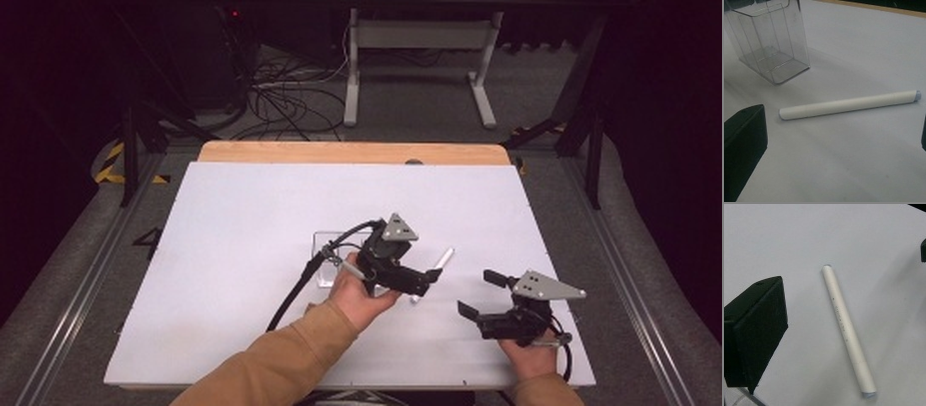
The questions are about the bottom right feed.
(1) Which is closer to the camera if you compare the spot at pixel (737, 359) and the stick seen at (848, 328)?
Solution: It looks like the spot at pixel (737, 359) is nearer.
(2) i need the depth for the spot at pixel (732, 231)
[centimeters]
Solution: The depth is 30.0 centimeters.
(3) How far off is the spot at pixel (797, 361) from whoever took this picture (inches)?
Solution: That's 8.1 inches.
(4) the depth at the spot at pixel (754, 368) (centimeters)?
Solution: Somewhere near 8.0 centimeters.
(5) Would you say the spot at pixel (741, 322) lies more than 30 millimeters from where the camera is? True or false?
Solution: True.
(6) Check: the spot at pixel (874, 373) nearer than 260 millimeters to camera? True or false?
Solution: True.
